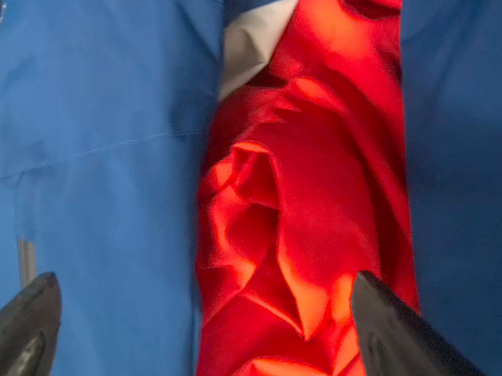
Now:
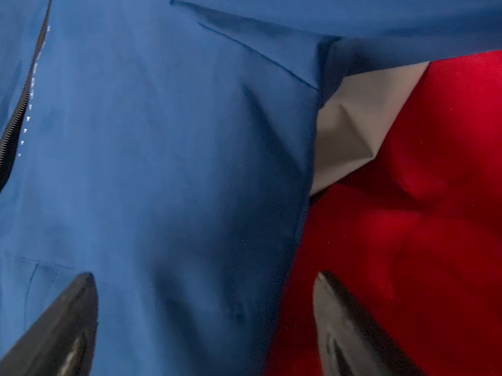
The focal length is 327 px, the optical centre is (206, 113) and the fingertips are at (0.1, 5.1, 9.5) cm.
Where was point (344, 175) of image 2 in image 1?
[249, 79]
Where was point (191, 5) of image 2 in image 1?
out of view
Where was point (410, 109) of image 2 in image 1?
[286, 32]
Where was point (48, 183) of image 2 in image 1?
[21, 117]
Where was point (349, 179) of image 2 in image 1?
[251, 82]
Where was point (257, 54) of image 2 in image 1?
out of view
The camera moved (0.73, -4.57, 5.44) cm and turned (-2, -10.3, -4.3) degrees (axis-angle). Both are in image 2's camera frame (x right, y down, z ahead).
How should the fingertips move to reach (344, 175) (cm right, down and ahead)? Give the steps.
Match in image 1: (249, 79)
Lens distortion: small
Without the rotation = (249, 79) rotated by (2, 10.3, 4.3) degrees = (314, 71)
Shift in y = 71 - 175 = -104 px
Pixels from centre = 71 - 113 = -42 px
Depth = (focal length · move down - pixels from centre · move ahead) / shift = (327 · (-4.57) - (-42) · 5.44) / (-104) = (-1494.39 - (-228.48)) / (-104) = -1265.91 / (-104) = 12.2 cm
Right of the camera = (x - centre x) · depth / focal length = (344 - 206) · 12.2 / 327 = 5.1 cm
Down from the camera = (y - centre y) · depth / focal length = (175 - 113) · 12.2 / 327 = 2.3 cm
From the fingertips = (right, down, depth) - fingertips = (5.1, 2.3, 12.2) - (0.1, 5.1, 9.5) = (5.0, -2.8, 2.7) cm
Between the fingers? no
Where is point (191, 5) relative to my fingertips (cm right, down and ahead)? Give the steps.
Match in image 1: out of view, so can't triangulate
Depth by eye ≈ 12.2 cm
Right of the camera ≈ -0.6 cm
Down from the camera ≈ -3.7 cm
From the fingertips = (right, down, depth) - fingertips = (-0.6, -3.7, 12.2) - (0.1, 5.1, 9.5) = (-0.7, -8.8, 2.7) cm
Between the fingers? no
